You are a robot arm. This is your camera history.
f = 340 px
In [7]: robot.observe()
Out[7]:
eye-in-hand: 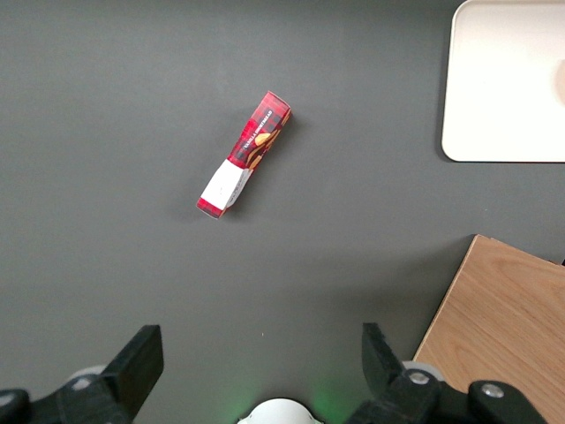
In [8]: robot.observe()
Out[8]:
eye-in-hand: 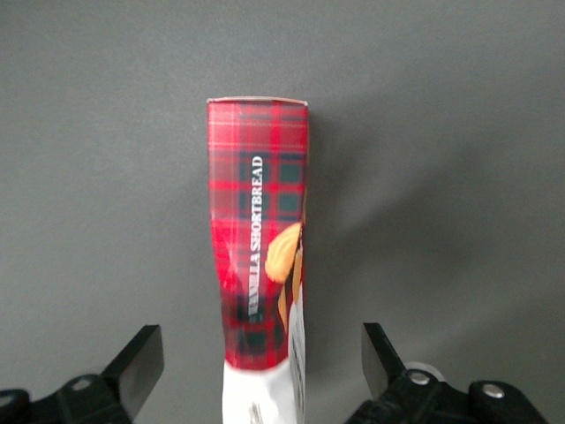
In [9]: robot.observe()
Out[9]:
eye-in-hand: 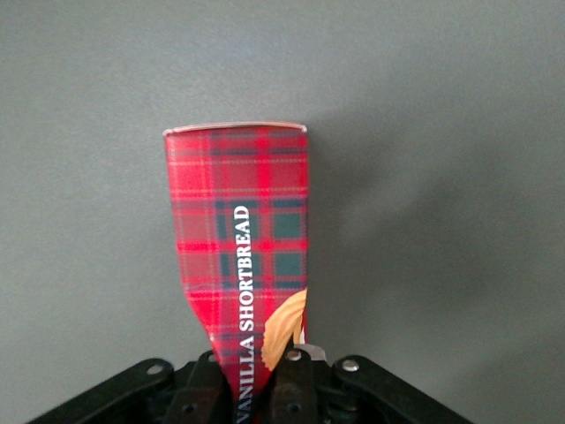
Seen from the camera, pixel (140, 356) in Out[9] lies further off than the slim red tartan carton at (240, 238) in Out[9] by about 0.135 meters.
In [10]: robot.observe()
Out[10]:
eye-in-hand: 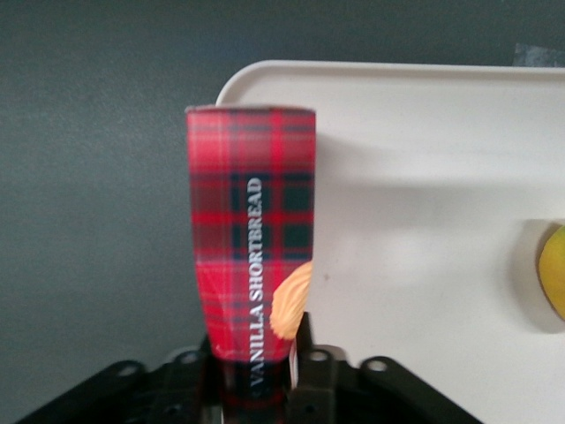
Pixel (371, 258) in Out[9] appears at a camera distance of 0.205 meters.
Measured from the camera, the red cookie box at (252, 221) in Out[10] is 0.108 meters away.
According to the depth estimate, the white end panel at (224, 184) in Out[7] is 0.534 meters from the camera.
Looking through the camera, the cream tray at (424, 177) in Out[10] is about 0.214 meters away.
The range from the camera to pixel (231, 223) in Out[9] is 0.090 meters.
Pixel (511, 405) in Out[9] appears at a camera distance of 0.222 meters.
